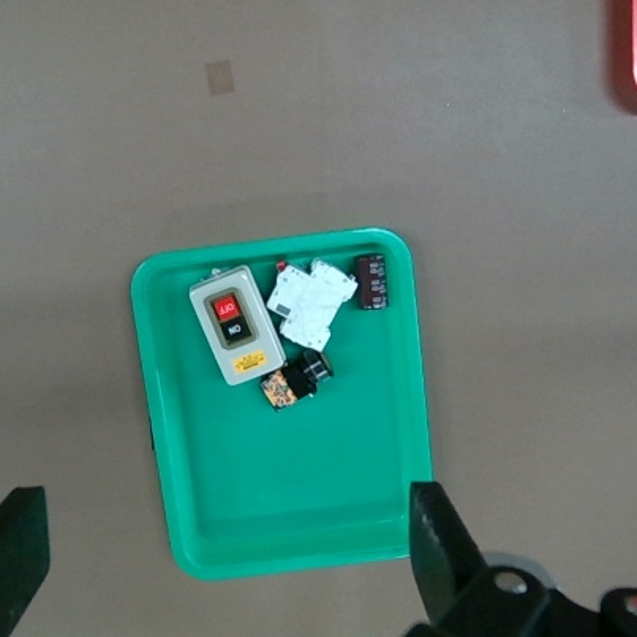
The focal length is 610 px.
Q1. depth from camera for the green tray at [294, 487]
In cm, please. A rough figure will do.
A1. Approx. 62 centimetres.

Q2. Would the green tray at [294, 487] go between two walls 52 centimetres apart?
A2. Yes.

